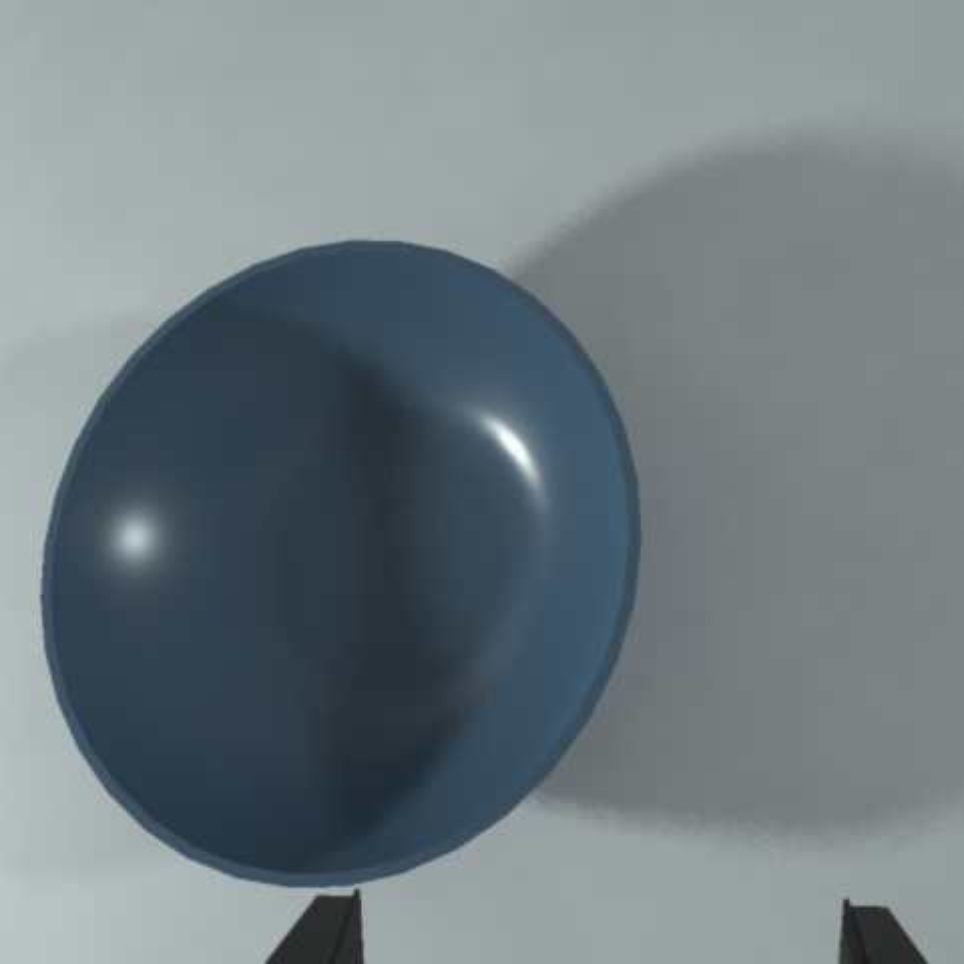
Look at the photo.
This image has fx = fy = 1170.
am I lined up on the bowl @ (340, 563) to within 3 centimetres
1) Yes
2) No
2
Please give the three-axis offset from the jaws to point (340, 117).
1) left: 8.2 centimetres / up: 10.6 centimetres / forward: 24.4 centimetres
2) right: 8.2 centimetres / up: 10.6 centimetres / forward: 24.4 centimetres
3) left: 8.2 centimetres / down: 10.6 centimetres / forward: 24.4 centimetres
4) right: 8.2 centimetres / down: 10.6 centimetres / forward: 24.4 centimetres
1
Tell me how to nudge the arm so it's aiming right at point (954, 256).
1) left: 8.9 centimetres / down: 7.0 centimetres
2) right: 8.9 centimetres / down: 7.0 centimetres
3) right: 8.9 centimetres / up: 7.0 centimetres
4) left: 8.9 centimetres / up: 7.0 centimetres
3
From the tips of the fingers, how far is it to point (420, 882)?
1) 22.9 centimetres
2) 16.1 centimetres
2
